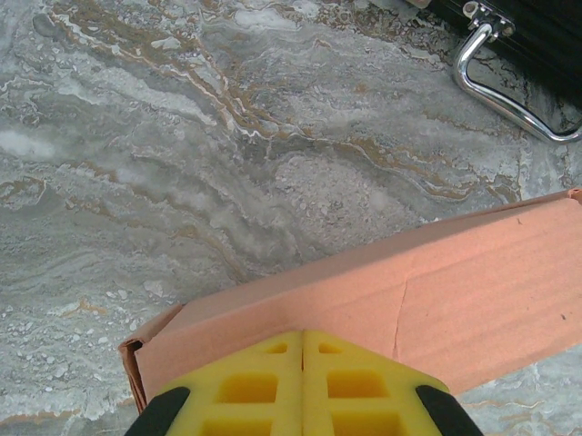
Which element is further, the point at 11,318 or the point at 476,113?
the point at 476,113

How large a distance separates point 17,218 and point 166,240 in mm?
75

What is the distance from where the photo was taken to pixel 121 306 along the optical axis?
0.598ft

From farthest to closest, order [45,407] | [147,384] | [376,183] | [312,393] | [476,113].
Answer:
[476,113], [376,183], [45,407], [147,384], [312,393]

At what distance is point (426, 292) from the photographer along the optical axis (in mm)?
104

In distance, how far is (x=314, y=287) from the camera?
100 millimetres

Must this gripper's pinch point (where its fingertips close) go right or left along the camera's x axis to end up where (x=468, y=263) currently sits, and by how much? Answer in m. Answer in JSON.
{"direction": "right", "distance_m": 0.051}

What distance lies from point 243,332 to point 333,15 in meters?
0.222

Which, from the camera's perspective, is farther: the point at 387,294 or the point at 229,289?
the point at 229,289

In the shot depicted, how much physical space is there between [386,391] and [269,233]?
0.475 feet

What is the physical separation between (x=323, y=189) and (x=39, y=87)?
16.8 centimetres

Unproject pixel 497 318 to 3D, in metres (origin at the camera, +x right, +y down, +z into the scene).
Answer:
(0.061, 0.030, 0.106)

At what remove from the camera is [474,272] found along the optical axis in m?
0.108

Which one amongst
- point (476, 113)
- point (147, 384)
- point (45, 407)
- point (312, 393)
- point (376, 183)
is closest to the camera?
point (312, 393)

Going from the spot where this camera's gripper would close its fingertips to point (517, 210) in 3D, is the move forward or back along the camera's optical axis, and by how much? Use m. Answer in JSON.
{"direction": "forward", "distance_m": 0.026}

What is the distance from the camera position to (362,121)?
0.743ft

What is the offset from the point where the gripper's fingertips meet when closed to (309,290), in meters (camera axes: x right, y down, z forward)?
(0.003, -0.015, 0.007)

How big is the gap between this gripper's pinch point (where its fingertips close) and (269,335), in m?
0.009

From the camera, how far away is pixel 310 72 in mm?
226

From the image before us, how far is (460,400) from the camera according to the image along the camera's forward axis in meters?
0.206

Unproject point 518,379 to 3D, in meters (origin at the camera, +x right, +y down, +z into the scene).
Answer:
(0.136, 0.098, 0.215)

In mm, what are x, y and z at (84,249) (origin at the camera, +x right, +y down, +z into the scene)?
(-110, 16, 184)

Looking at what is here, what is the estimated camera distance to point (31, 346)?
17.2 centimetres

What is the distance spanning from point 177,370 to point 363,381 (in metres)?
0.048

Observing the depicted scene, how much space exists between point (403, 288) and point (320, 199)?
0.114m

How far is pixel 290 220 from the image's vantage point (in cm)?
20.7

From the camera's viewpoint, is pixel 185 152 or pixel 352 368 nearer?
pixel 352 368
